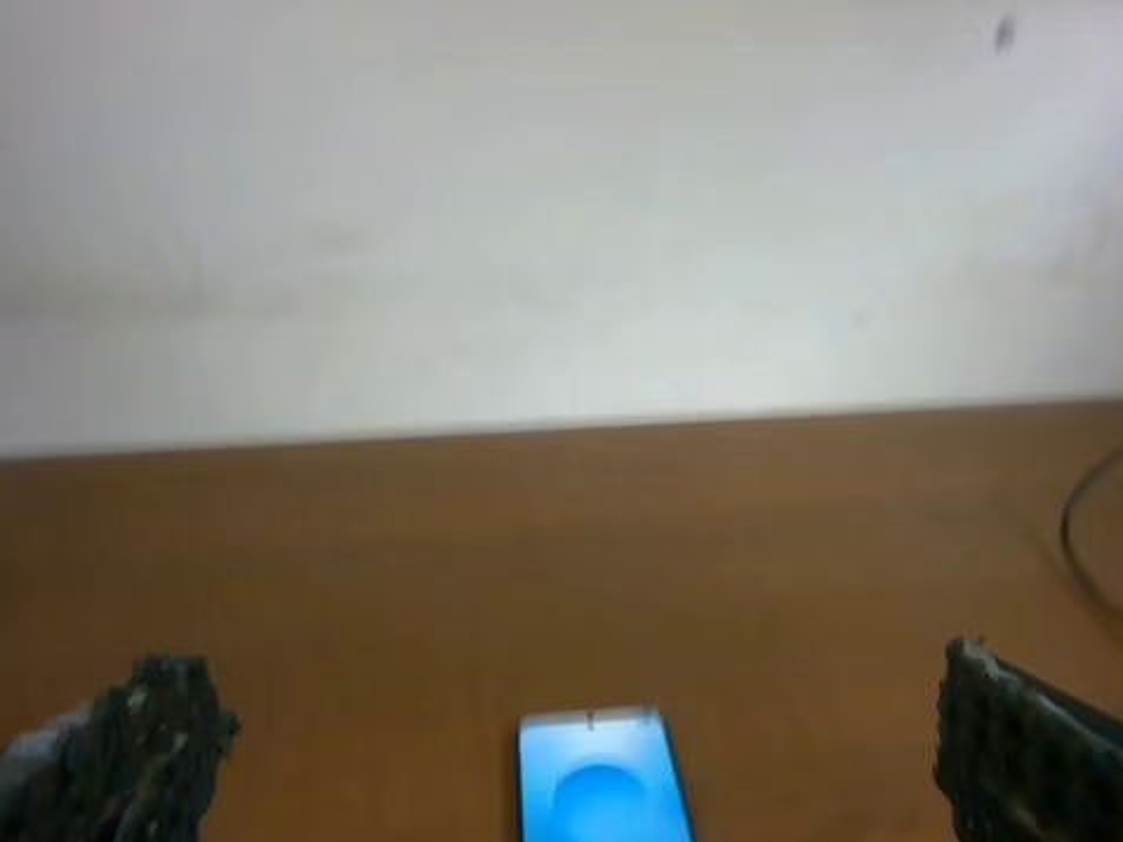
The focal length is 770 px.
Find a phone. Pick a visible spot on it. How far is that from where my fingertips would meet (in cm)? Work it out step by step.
Where the fingertips would meet: pixel (577, 695), depth: about 9.5 cm
Phone: pixel (601, 798), depth: about 34.8 cm
Ahead = object depth - fingertip depth = 34.8 - 9.5 = 25.3 cm
Right of the fingertips: about 0.8 cm
Down from the fingertips: about 13.7 cm
Distance = sqrt(ahead^2 + right^2 + down^2) = sqrt(25.3^2 + 0.8^2 + 13.7^2) = 28.8 cm
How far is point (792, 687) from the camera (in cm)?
41.9
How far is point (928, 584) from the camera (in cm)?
50.4
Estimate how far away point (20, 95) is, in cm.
49.9
